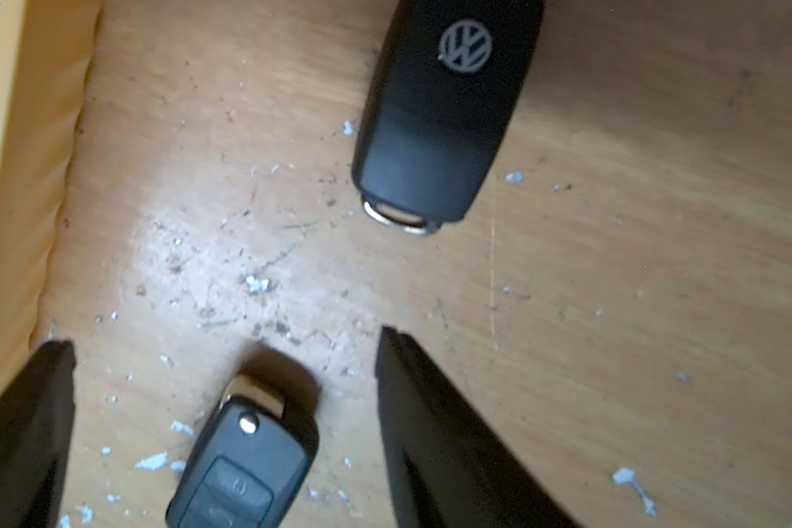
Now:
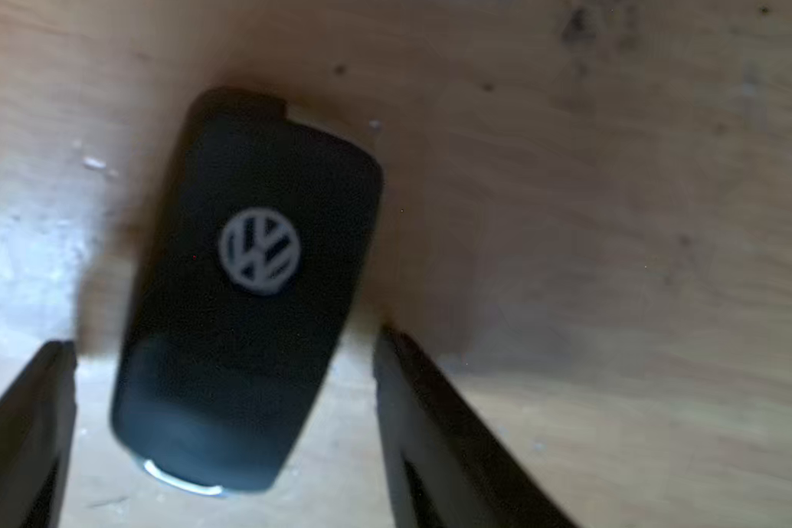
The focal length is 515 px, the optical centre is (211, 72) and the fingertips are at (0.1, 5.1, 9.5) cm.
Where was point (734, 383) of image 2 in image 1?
[775, 189]
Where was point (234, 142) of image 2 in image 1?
out of view
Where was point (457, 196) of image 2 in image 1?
[580, 25]
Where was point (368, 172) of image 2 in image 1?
[536, 1]
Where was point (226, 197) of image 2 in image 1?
[444, 12]
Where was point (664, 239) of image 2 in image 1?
[730, 70]
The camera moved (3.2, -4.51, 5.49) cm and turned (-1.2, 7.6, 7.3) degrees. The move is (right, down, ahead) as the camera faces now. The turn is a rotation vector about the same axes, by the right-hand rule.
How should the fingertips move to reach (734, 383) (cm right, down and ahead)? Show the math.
Same point in image 1: (775, 189)
Lens distortion: small
Without the rotation = (775, 189) rotated by (1.2, -7.6, -7.3) degrees = (650, 105)
Shift in y = 105 - 383 = -278 px
Pixels from centre = 105 - 72 = 33 px
Depth = (focal length * move down - pixels from centre * move ahead) / shift = (515 * (-4.51) - 33 * 5.49) / (-278) = (-2322.65 - 181.17) / (-278) = -2503.82 / (-278) = 9.0 cm
Right of the camera ~ 9.1 cm
Down from the camera ~ 5.1 cm
From the fingertips = (right, down, depth) - fingertips = (9.1, 5.1, 9.0) - (0.1, 5.1, 9.5) = (9.0, 0.0, -0.5) cm
Between the fingers? no
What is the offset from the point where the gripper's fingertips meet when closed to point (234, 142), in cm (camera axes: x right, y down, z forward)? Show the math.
Same point in image 1: out of view, so can't triangulate
Estimated depth ~ 7.7 cm
Right of the camera = (x - centre x) * depth / focal length = (234 - 211) * 7.7 / 515 = 0.3 cm
Down from the camera = (y - centre y) * depth / focal length = (142 - 72) * 7.7 / 515 = 1.0 cm
From the fingertips = (right, down, depth) - fingertips = (0.3, 1.0, 7.7) - (0.1, 5.1, 9.5) = (0.2, -4.1, -1.8) cm
Between the fingers? no
